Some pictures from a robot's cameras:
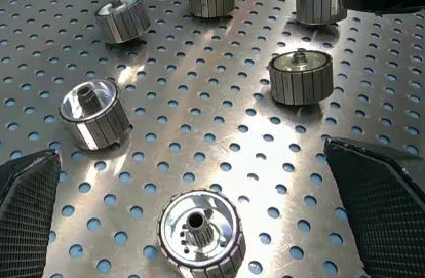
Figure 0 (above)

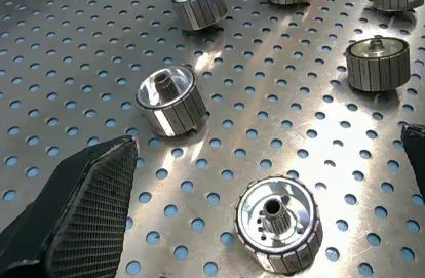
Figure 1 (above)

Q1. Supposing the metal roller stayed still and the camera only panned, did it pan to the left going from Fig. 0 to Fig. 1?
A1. yes

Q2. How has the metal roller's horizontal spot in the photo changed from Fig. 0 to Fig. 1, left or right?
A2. right

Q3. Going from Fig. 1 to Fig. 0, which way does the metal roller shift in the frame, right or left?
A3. left

